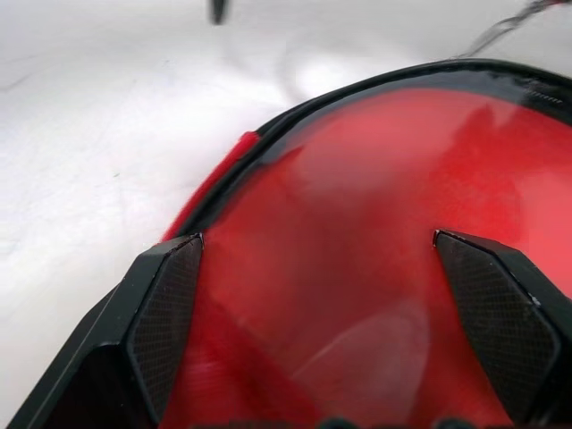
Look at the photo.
<question>What's the distance to the spot at pixel (479, 271) from the camera position? Answer in centimetres.</question>
<answer>7.9 centimetres</answer>
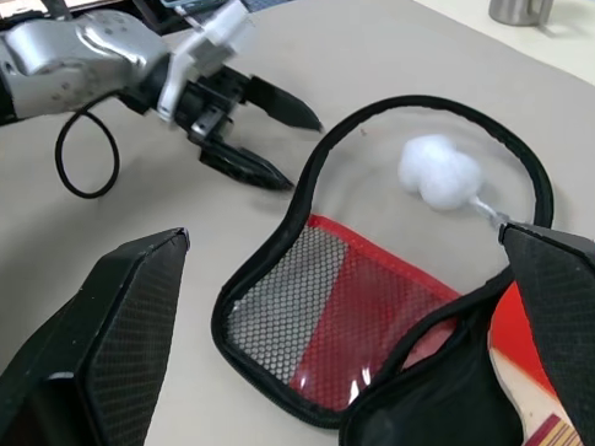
<question>What's the distance to the spot at pixel (497, 284) from the camera position? Answer in centimetres.</question>
<answer>30.6 centimetres</answer>
